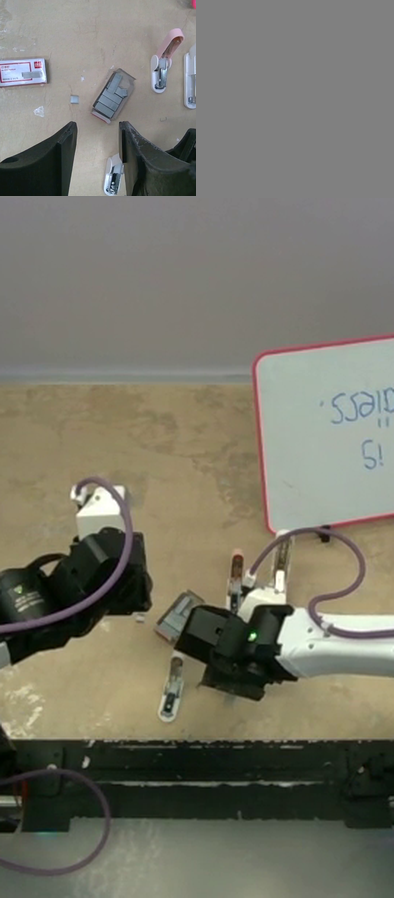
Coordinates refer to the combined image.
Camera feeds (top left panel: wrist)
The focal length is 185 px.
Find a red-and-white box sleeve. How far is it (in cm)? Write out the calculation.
Position in the image: (20, 72)
Opposite edges: (19, 59), (21, 85)
Size in pixels = sqrt((21 - 19)^2 + (85 - 59)^2) = 26 px
Actual size ≈ 3.8 cm
Distance from the camera = focal length * actual size / size in pixels = 185 * 3.8 / 26 = 27.0 cm
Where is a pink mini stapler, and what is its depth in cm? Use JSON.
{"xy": [165, 59], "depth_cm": 31.2}
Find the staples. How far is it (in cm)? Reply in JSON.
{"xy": [112, 96], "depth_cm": 30.9}
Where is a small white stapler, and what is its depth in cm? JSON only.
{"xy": [114, 180], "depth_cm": 30.4}
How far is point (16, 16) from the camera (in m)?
0.279
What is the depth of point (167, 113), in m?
0.343
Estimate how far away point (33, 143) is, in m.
0.286
